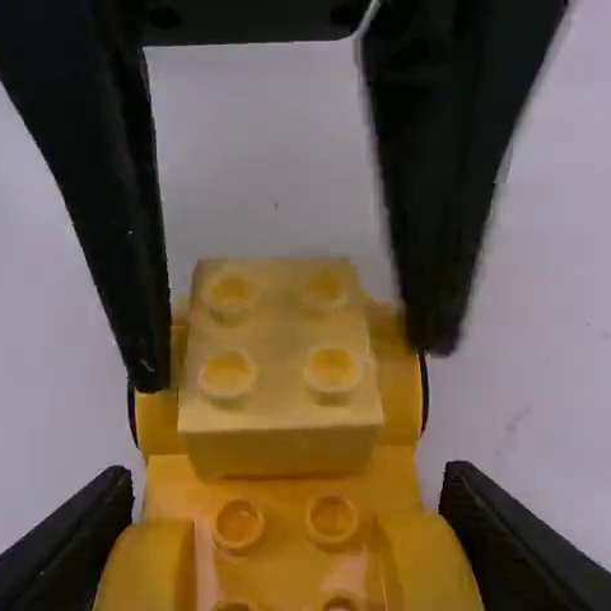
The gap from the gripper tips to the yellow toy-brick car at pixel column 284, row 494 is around 0.6 cm.
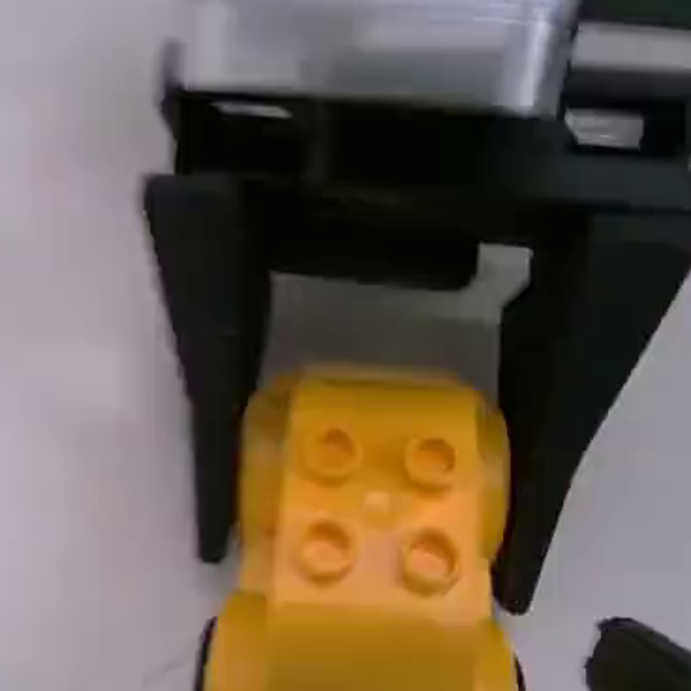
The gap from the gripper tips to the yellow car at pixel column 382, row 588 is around 3.6 cm.
